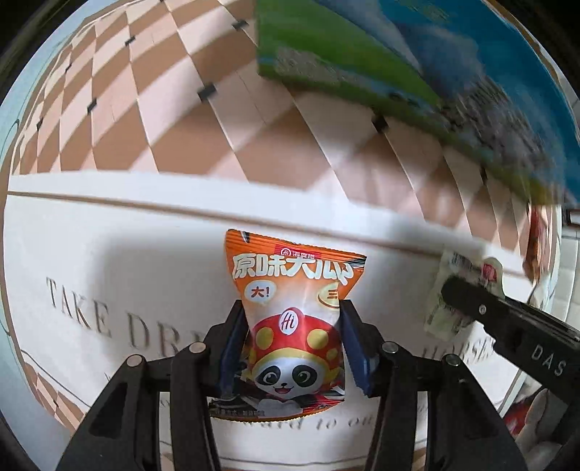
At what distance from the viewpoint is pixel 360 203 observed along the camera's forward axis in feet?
0.38

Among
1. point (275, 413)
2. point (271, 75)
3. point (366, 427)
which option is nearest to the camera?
point (275, 413)

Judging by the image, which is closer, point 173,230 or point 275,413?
point 275,413

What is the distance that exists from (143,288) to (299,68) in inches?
5.96

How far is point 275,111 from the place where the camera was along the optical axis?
106 millimetres

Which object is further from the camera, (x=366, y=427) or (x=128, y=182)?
(x=366, y=427)

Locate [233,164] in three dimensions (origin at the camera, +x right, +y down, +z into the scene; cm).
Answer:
(-3.0, -4.1, 10.6)

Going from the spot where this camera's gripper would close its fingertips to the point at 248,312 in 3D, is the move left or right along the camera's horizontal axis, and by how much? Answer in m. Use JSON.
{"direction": "left", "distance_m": 0.020}

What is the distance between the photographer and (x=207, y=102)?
0.10 metres

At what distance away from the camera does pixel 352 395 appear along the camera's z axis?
0.12 metres

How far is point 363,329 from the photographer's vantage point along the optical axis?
0.292 ft

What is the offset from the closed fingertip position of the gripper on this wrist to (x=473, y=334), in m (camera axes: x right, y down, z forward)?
(0.159, 0.044, 0.003)

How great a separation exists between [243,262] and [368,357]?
0.07 meters

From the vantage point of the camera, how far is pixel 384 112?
117mm

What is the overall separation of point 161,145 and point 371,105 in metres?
0.13

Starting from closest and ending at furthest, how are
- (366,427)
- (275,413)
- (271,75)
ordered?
(275,413) < (271,75) < (366,427)

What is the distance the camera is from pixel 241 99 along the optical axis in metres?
0.10

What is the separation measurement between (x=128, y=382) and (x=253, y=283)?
0.07 m

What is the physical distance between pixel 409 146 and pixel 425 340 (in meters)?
0.13

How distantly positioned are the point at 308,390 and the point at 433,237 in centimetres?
11.5

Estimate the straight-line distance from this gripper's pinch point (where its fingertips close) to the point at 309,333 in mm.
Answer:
38

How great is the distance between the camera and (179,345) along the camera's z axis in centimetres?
10.9

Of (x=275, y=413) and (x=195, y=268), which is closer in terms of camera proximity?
(x=275, y=413)

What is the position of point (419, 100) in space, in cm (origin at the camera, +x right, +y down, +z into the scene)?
(7.6, -8.6, 9.6)

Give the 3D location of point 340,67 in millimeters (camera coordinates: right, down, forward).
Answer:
(26, -94, 88)

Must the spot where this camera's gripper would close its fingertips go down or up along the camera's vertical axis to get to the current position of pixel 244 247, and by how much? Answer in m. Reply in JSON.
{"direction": "up", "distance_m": 0.033}

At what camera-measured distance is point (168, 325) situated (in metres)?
0.11
